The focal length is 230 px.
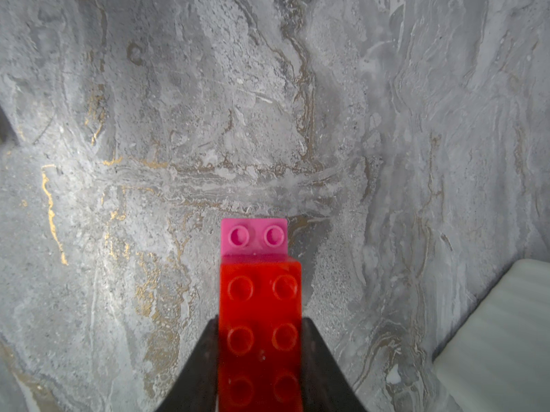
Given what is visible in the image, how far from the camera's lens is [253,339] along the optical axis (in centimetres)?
7.9

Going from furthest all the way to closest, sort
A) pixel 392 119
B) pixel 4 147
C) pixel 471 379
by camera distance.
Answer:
pixel 471 379 > pixel 392 119 > pixel 4 147

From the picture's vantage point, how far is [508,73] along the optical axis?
0.795ft

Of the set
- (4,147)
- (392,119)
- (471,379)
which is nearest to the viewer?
(4,147)

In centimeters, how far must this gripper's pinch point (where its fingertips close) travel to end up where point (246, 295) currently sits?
2.5

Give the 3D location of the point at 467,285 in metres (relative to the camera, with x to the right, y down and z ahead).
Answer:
(0.210, 0.080, 0.266)

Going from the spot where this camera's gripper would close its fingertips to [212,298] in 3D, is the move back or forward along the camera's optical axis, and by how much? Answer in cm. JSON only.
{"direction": "forward", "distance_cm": 9.4}

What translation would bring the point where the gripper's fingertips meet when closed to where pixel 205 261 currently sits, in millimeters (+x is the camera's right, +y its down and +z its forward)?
(-52, -8, 88)

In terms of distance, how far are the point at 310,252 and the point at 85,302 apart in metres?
0.180

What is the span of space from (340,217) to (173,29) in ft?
0.619

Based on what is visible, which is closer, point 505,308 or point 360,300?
point 360,300

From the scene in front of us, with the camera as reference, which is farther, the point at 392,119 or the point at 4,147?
the point at 392,119

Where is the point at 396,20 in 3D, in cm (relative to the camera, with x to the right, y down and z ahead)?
(10.4, -14.9, 20.2)

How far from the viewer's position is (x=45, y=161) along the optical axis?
14.6 centimetres

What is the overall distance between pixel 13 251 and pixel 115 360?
0.338 feet

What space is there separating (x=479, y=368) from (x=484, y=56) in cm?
28.0

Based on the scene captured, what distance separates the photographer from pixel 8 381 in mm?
157

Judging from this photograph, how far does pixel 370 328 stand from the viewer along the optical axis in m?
0.238

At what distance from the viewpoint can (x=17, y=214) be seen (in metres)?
0.145

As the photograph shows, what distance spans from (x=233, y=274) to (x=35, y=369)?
7.91 inches

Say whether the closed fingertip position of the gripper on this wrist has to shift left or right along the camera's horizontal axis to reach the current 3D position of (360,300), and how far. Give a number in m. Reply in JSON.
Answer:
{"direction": "right", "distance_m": 0.087}

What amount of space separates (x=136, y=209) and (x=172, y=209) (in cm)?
2.5

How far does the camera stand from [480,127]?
24.2 centimetres

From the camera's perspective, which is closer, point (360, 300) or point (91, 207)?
point (91, 207)

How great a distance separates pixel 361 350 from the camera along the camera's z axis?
0.239m

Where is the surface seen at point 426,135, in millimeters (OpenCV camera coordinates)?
(143, -62, 226)

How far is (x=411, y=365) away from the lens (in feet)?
0.852
